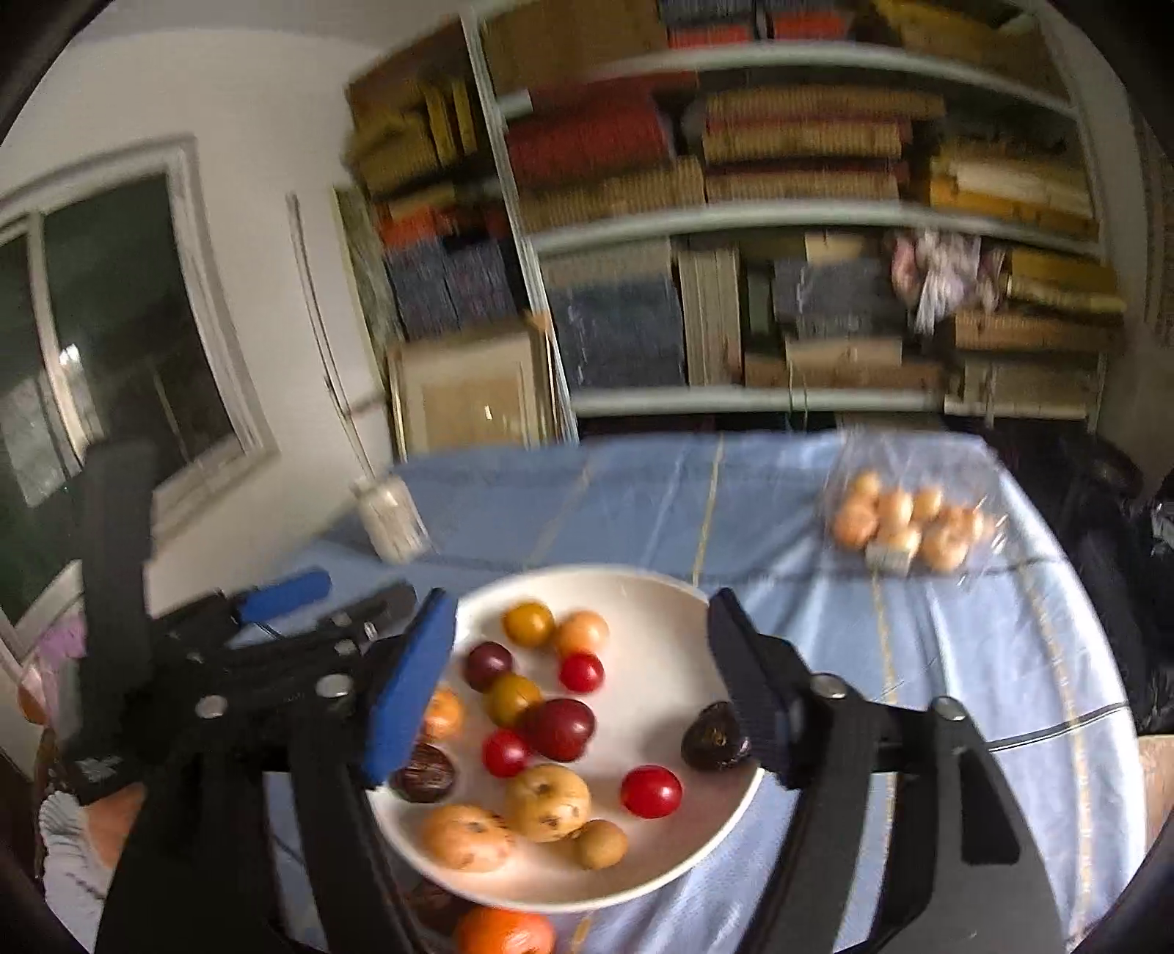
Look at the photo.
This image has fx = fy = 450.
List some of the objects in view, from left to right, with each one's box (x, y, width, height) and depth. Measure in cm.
1. white cylindrical container: [354, 475, 76, 89]; 44.2 cm
2. white plate: [371, 567, 391, 346]; 28.3 cm
3. dark wrinkled date: [388, 743, 68, 61]; 21.2 cm
4. wooden picture frame: [388, 320, 165, 139]; 136.9 cm
5. brown potato: [422, 804, 94, 69]; 16.2 cm
6. metal shelving unit: [462, 0, 642, 440]; 98.0 cm
7. red cherry tomato: [482, 729, 49, 49]; 22.0 cm
8. brown potato: [506, 764, 85, 78]; 17.7 cm
9. red cherry tomato: [558, 653, 47, 40]; 26.6 cm
10. brown potato: [573, 819, 55, 51]; 16.4 cm
11. red cherry tomato: [620, 765, 62, 54]; 18.3 cm
12. dark wrinkled date: [681, 701, 70, 71]; 19.7 cm
13. plastic bag of onions: [821, 429, 187, 148]; 32.2 cm

